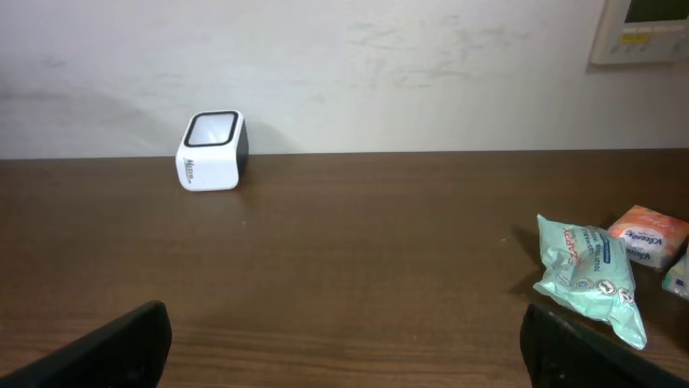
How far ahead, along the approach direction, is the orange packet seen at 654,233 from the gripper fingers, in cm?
~23 centimeters
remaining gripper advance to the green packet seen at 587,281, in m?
~0.16 meters
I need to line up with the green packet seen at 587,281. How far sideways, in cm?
Right: 20 centimeters
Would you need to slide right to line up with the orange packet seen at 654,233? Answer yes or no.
Yes
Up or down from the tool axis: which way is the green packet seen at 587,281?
Down
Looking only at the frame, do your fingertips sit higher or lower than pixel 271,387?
Higher
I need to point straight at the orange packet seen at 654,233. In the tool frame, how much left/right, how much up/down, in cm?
Right: 31 centimeters / down: 11 centimeters
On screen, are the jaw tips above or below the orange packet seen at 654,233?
Below
